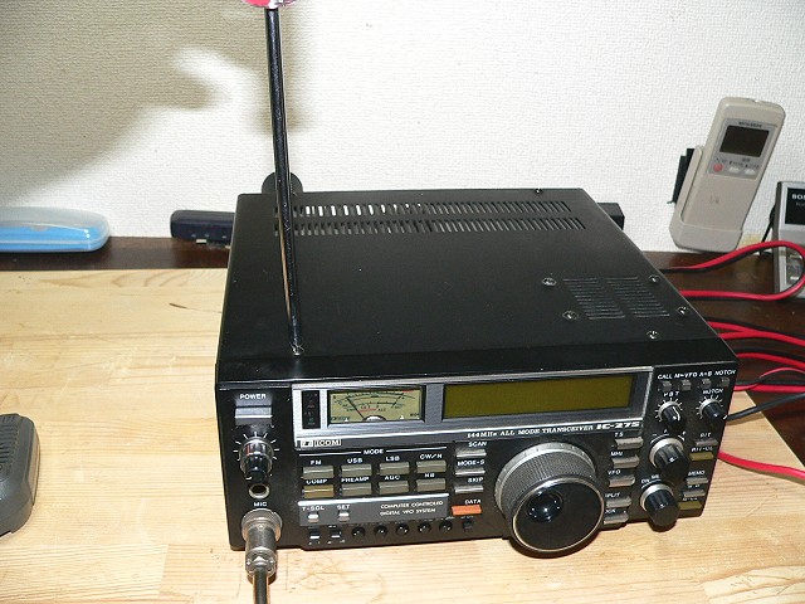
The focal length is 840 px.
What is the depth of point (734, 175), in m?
0.742
